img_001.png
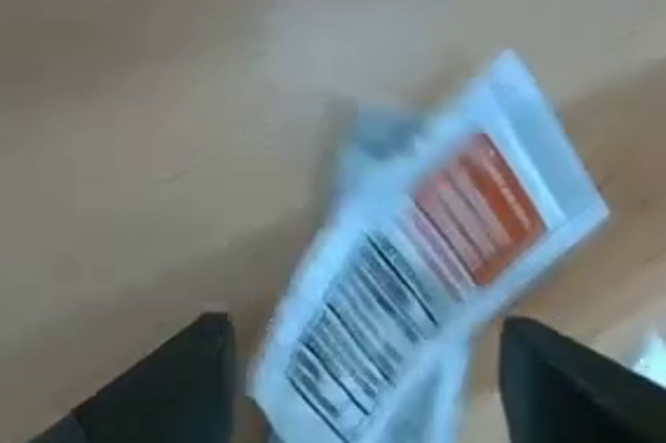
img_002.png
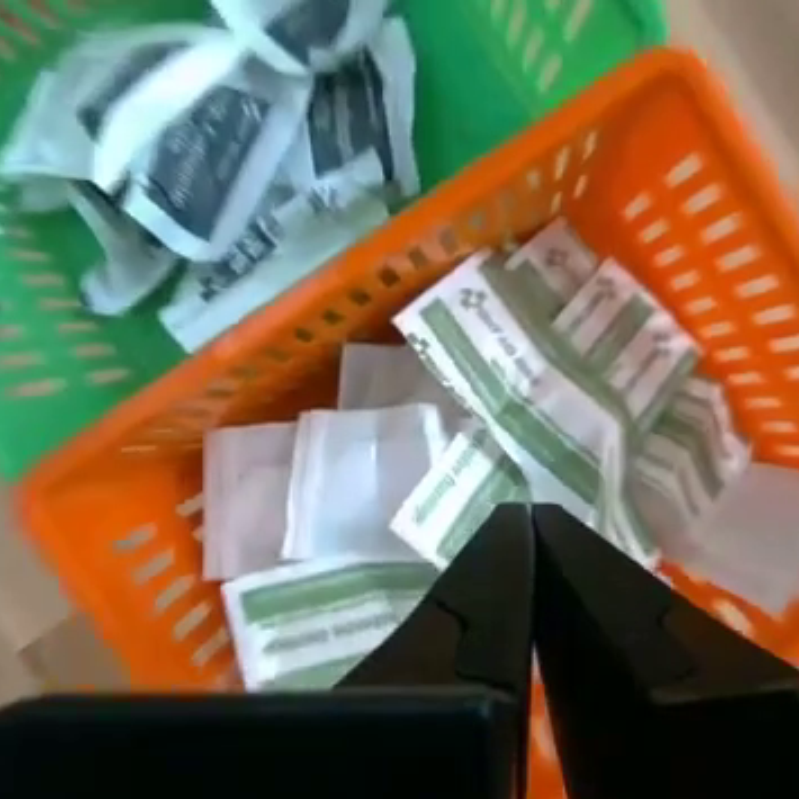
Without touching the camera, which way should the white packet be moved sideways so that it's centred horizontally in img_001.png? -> Left
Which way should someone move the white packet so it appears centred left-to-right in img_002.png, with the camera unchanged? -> Right
